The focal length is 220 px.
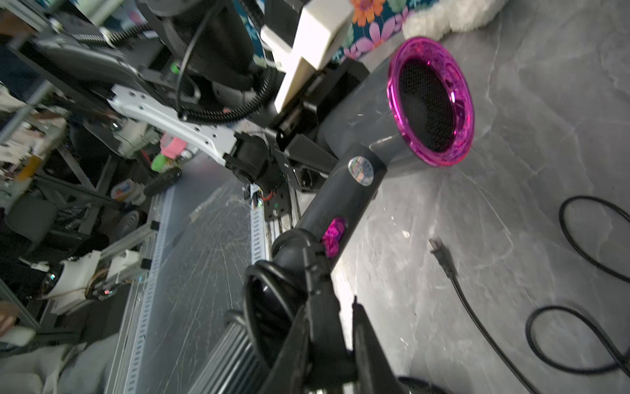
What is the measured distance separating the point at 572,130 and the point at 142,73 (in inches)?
23.10

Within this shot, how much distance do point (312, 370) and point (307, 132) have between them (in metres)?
0.174

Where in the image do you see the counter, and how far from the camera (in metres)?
(512, 102), 0.390 metres

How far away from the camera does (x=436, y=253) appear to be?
346 millimetres

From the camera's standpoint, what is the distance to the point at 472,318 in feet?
0.969

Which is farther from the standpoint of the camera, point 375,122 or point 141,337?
point 141,337

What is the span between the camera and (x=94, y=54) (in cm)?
26.0

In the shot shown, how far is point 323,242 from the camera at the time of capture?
0.422 feet

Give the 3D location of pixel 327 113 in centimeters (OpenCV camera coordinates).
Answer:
(0.3, -6.5, 19.9)

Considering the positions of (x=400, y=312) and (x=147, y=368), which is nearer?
(x=400, y=312)

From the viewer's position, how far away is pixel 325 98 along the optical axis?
0.193 metres

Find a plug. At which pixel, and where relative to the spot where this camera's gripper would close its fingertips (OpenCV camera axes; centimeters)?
(440, 252), offset (17.8, 3.7, 24.8)

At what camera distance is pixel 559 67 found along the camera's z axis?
378 mm

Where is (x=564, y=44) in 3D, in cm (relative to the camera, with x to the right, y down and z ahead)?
(42.5, -24.5, 39.0)

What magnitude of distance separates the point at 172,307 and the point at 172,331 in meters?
0.055

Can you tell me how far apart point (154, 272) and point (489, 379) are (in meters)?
0.801

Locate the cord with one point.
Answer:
[259, 290]

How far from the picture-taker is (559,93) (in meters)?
0.362

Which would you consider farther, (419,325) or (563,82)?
(563,82)

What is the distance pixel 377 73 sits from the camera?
0.455 feet
